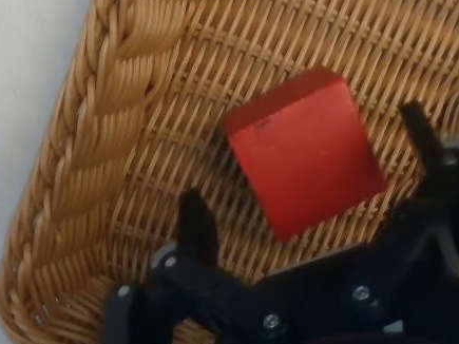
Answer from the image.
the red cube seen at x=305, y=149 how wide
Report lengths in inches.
2.0 in
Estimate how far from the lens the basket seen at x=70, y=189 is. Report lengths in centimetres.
26.8 cm
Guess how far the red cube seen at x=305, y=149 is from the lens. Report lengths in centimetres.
25.5 cm
